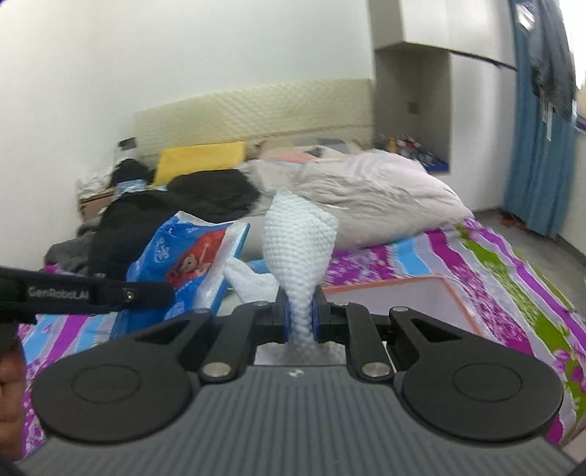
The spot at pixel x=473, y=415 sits 0.035 metres from the camera.
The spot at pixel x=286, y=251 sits 0.136 metres from the camera.
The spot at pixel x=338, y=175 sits 1.139 metres from the camera.
